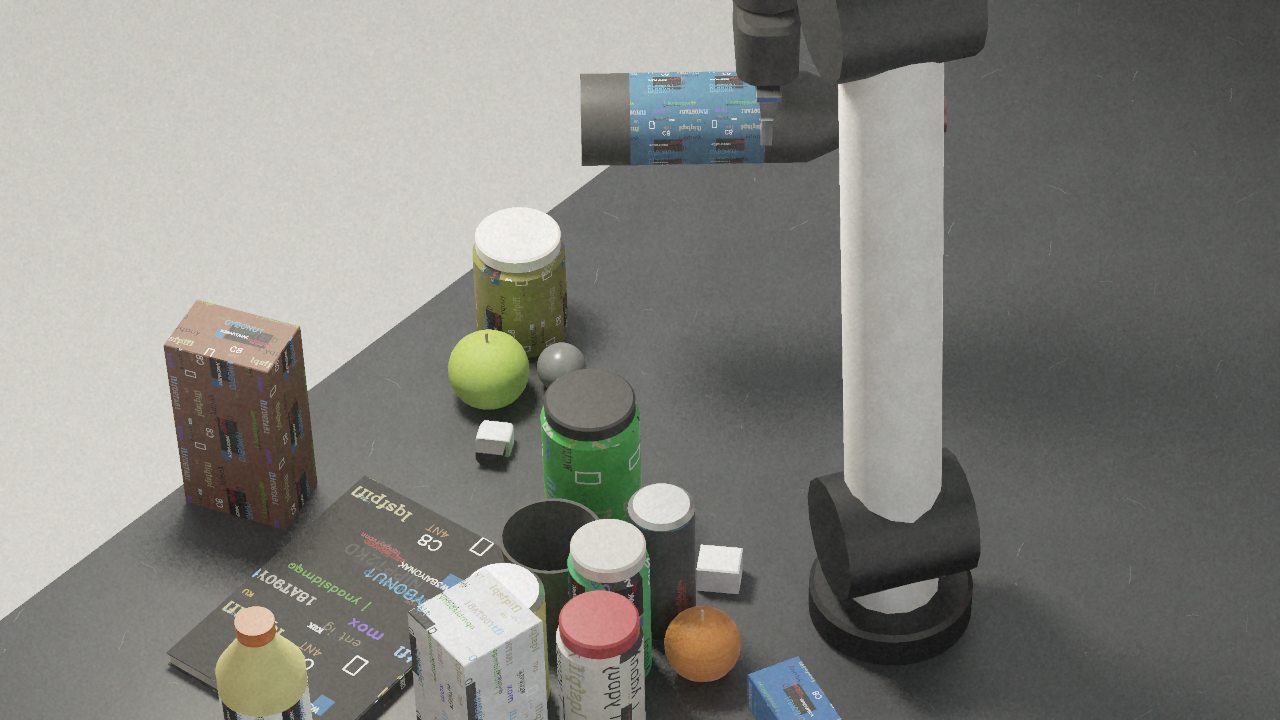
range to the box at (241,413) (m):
2.90
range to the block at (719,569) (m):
2.89
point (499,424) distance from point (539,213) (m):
0.19
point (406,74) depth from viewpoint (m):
4.46
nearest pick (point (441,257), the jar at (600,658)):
jar at (600,658)
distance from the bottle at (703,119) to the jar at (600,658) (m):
0.48
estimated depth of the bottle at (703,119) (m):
2.90
